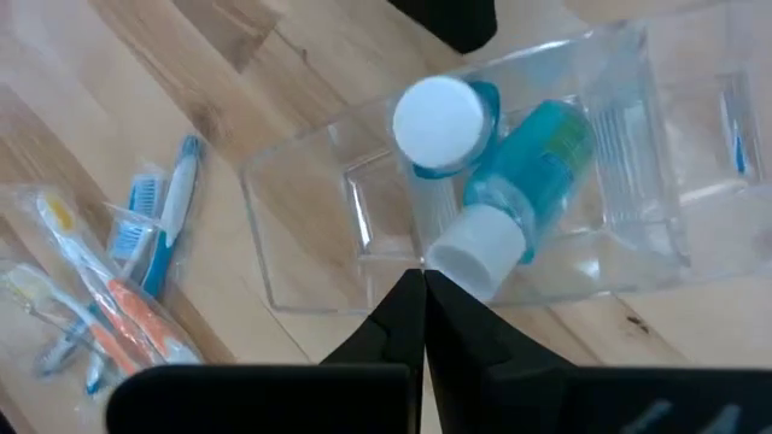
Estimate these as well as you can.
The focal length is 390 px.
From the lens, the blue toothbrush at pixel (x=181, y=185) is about 9.3 in away.
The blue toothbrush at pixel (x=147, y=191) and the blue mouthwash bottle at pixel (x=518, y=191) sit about 8.6 in from each other.
